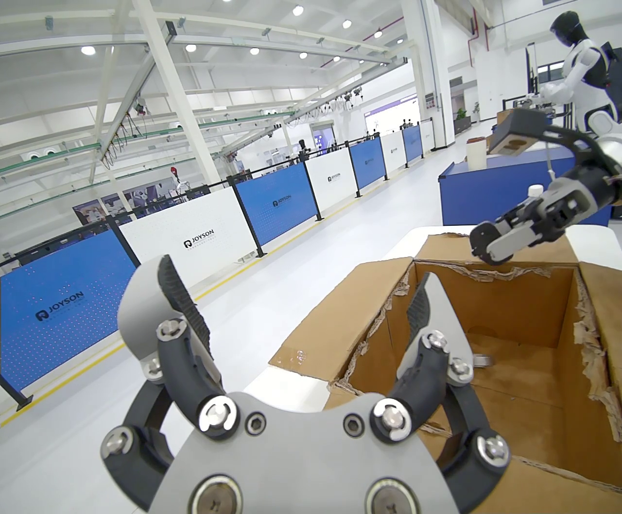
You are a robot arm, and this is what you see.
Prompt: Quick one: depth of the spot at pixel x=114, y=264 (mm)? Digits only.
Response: 2285

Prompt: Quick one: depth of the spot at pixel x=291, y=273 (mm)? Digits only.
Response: 2562

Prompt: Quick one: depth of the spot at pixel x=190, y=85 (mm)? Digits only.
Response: 6518

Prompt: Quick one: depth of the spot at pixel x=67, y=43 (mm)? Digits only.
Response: 2371

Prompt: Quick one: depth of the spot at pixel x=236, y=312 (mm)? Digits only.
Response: 2183

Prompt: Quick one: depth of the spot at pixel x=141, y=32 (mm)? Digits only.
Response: 2832

